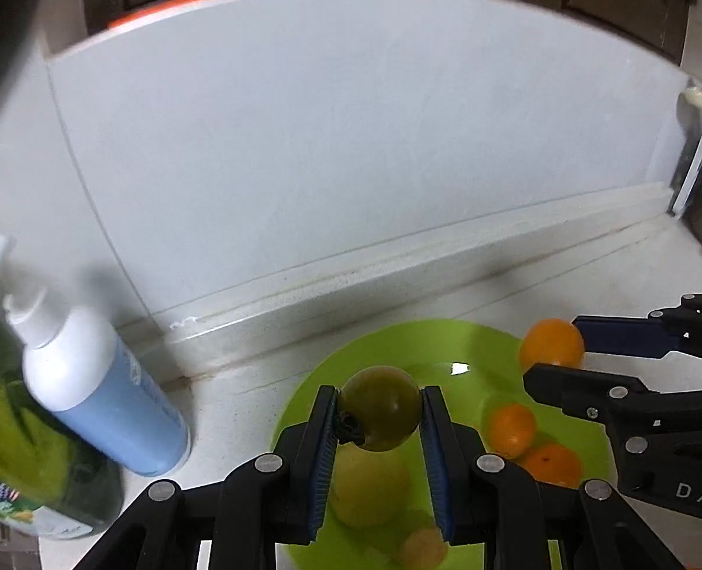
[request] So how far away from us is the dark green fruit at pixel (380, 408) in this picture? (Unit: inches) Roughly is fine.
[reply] 4 inches
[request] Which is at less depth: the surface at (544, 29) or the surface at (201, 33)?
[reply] The surface at (201, 33)
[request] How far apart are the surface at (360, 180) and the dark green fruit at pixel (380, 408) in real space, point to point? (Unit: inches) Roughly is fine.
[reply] 7 inches
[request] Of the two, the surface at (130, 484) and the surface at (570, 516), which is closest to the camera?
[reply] The surface at (570, 516)
